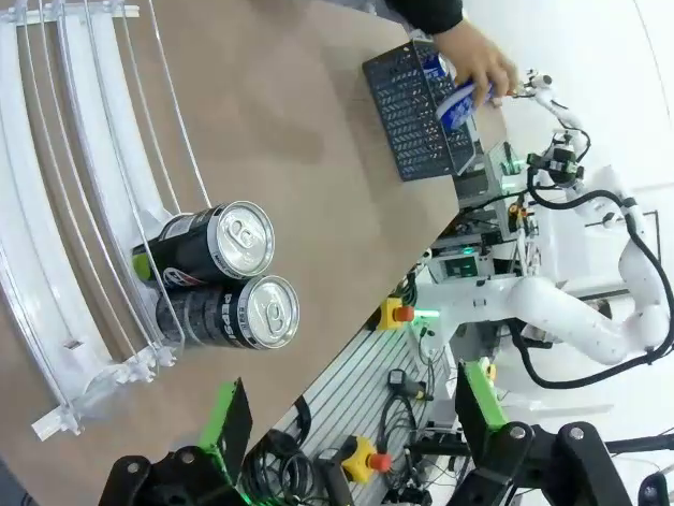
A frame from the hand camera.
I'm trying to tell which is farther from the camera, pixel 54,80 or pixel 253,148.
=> Pixel 253,148
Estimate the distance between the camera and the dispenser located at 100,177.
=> 31 cm
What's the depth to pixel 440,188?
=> 103 cm
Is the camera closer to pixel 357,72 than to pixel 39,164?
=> No
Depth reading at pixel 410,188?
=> 87 cm
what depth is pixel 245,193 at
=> 47 cm
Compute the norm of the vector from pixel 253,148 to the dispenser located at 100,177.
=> 22 cm
